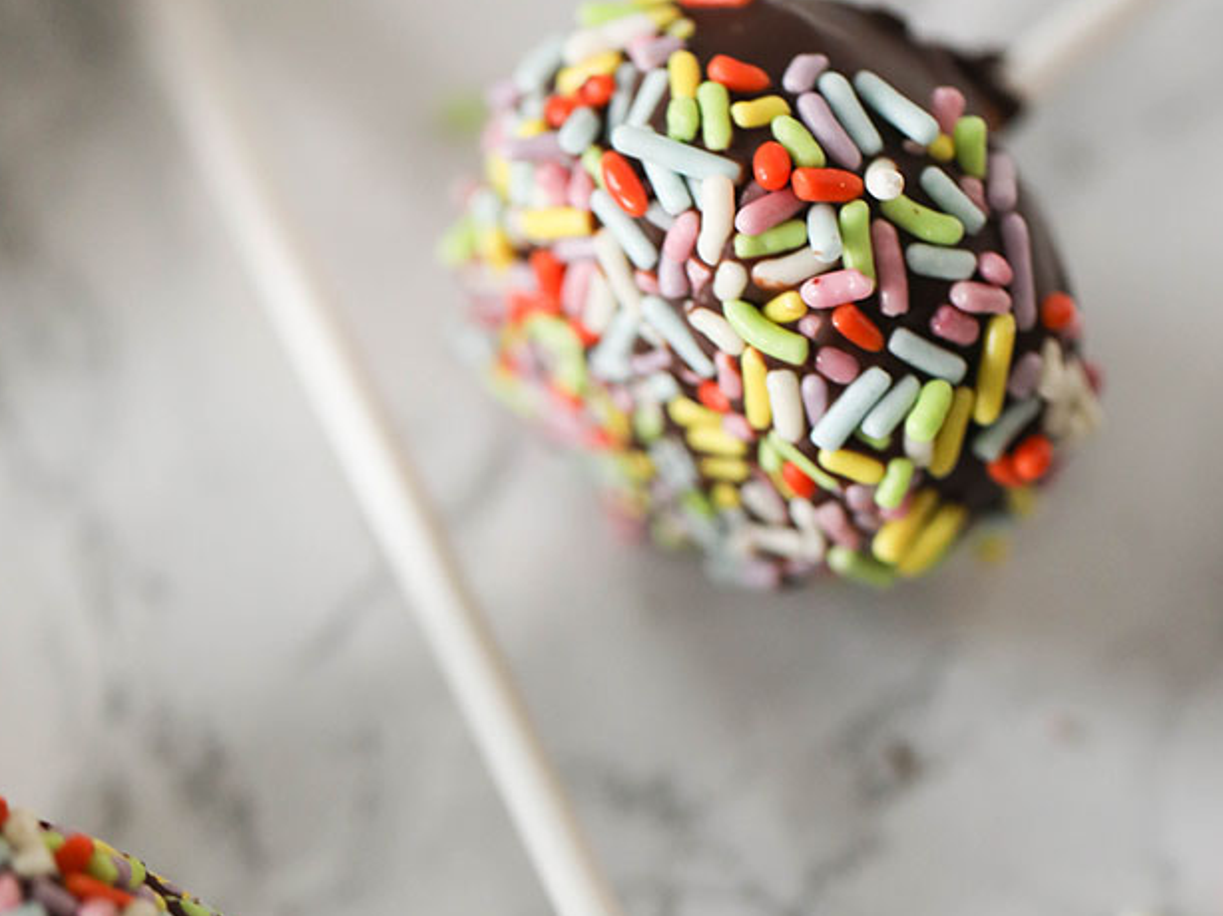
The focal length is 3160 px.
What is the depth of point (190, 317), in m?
0.218
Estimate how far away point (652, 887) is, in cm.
20.5
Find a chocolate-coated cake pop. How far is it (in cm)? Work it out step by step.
Position in the image: (775, 281)
Opposite edges: (528, 56), (1028, 502)
Size in the image = √((1028 - 528)² + (502 - 56)²) = 670 px
Actual size ≈ 3.8 cm
Depth = focal length · actual size / size in the image = 3160 · 3.8 / 670 = 17.9 cm
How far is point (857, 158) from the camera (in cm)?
17.8
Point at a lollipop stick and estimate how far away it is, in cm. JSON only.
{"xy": [395, 494], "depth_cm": 19.9}
